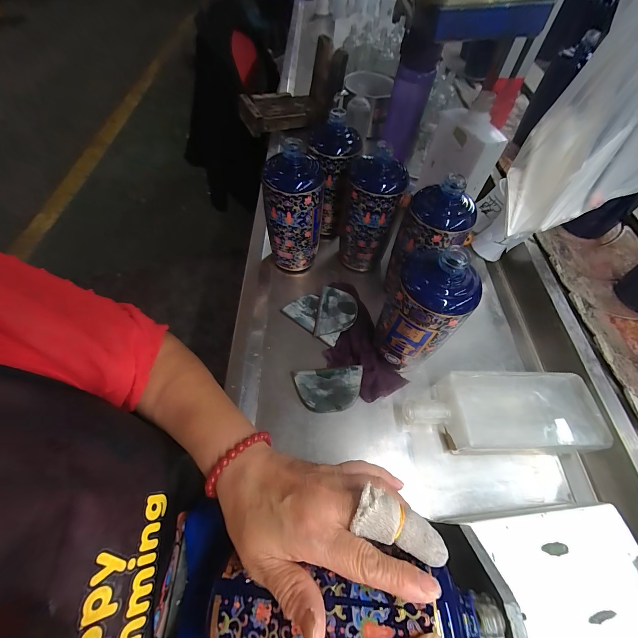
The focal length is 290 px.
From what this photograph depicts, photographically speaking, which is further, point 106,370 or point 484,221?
point 484,221

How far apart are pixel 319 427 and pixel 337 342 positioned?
0.12m

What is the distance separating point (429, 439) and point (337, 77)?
79.2 cm

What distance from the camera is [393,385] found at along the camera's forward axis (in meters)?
0.39

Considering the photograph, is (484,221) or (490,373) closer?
(490,373)

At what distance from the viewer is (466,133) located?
432mm

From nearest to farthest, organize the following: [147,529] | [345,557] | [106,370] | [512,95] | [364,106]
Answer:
[345,557], [147,529], [106,370], [512,95], [364,106]

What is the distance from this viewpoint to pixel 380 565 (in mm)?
181

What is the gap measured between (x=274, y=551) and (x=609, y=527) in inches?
13.05

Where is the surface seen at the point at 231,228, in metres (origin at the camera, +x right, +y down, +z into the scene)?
(-0.490, -0.504, 1.645)

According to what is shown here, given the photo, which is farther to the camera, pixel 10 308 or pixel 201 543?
pixel 201 543

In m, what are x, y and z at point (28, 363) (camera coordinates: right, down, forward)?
(-0.191, 0.029, 0.194)

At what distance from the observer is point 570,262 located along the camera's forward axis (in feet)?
1.61

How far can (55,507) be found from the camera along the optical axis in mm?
174

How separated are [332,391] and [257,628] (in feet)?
0.73

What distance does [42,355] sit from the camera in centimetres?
20.0

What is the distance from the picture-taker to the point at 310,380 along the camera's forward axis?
0.38 m

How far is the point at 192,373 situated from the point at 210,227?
158.2cm

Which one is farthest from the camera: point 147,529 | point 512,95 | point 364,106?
point 364,106

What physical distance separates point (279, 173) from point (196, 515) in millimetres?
386

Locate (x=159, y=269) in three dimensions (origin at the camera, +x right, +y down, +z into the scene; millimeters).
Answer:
(-715, -223, 1316)

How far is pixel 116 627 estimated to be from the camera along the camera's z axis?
7.59 inches

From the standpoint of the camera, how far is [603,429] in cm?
33.9
